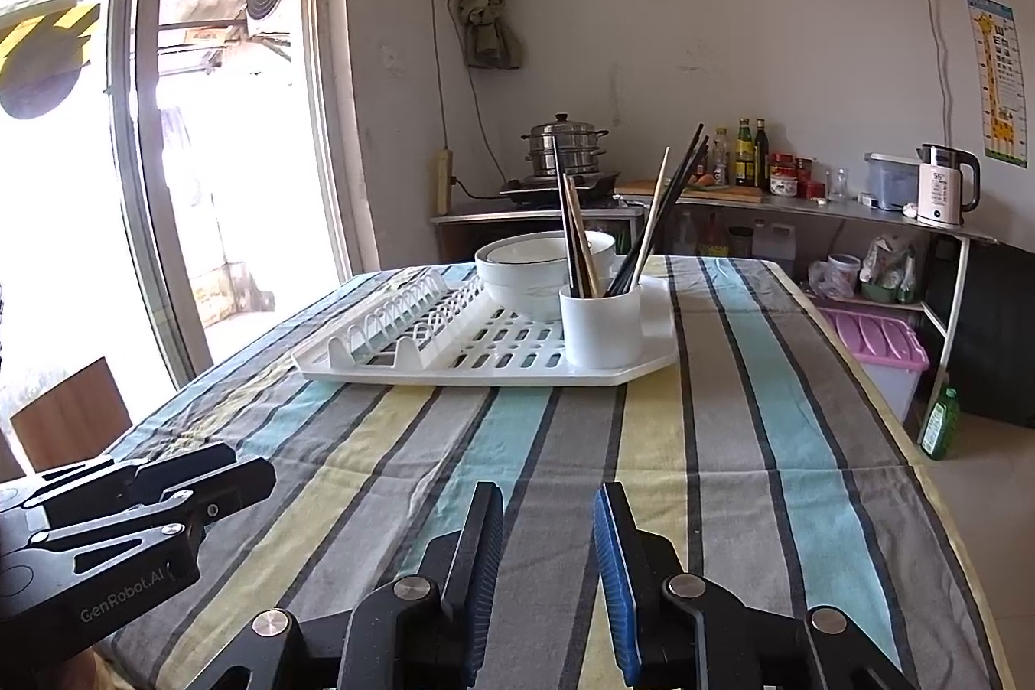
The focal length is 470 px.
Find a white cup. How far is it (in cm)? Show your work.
Pixel: (600, 327)
Endpoints: (563, 328), (641, 327)
Apparent span = √((641 − 563)² + (328 − 327)²) = 78 px
True span ≈ 6.2 cm
Distance from the camera = focal length × true span / apparent span = 470 × 6.2 / 78 = 37.4 cm
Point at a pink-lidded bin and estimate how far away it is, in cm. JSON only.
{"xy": [881, 344], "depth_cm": 116.3}
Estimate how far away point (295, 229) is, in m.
1.416
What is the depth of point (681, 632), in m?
0.070
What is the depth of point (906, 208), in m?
1.021
